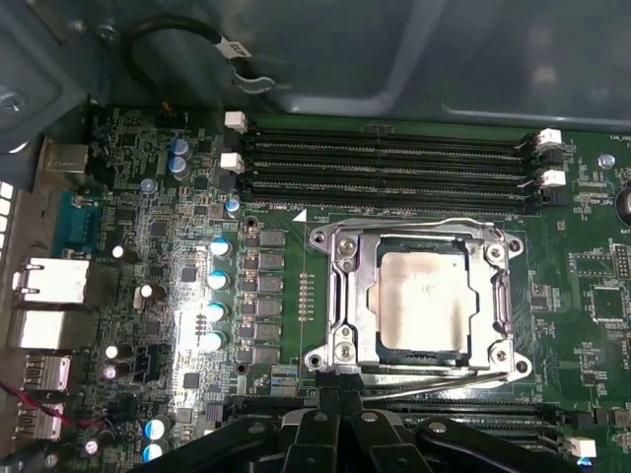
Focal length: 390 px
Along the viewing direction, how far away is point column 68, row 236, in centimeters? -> The camera is 17.3 cm from point column 68, row 236.
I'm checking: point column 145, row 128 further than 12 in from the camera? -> No.
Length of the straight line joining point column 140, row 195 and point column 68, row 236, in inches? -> I'd say 1.4 in.
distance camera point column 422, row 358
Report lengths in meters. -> 0.174 m.
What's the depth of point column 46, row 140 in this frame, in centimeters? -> 16.2 cm from the camera.
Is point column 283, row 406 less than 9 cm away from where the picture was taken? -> No.
